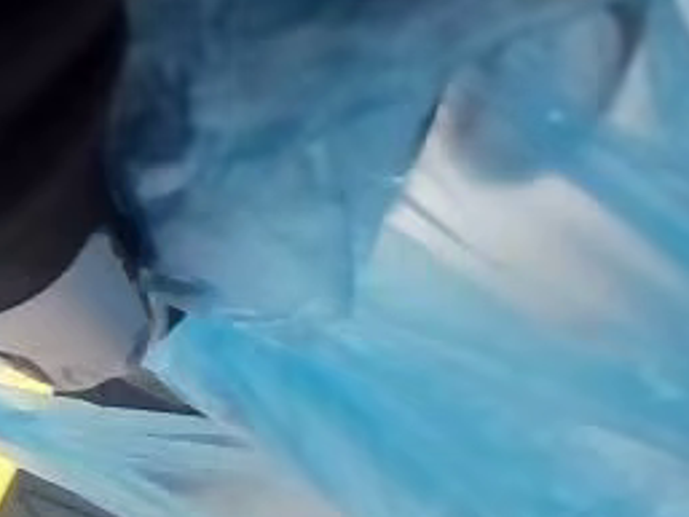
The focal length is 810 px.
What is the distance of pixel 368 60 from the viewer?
0.500ft

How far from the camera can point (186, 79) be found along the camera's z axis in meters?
0.137

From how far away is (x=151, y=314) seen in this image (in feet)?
0.466

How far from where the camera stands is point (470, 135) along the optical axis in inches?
7.72

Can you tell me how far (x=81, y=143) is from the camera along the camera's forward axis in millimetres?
91

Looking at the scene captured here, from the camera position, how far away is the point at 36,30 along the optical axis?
71mm

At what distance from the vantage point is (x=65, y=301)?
5.47 inches

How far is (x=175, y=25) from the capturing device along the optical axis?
0.130 m

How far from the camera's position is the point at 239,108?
145 millimetres

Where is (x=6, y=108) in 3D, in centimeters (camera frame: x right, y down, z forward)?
(-3.2, -1.4, 7.4)
